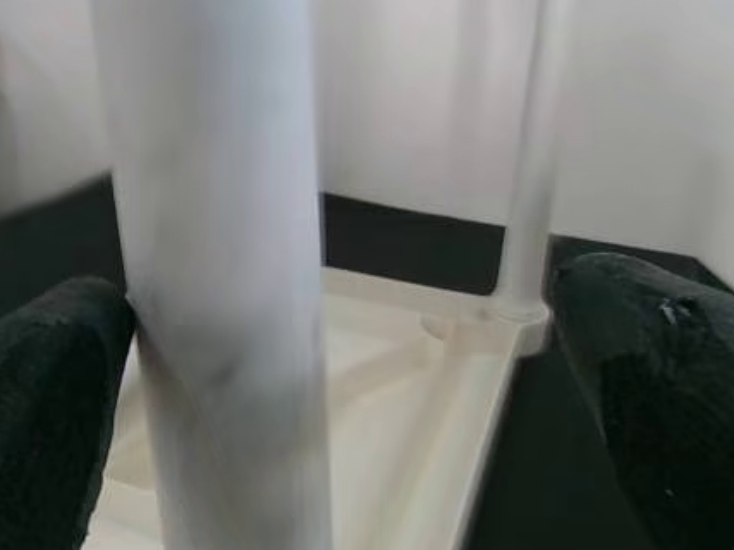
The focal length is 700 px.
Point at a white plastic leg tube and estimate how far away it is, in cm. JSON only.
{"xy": [210, 69], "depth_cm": 8.0}
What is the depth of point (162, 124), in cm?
8.4
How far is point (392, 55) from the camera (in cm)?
82.9
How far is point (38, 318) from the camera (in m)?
0.080
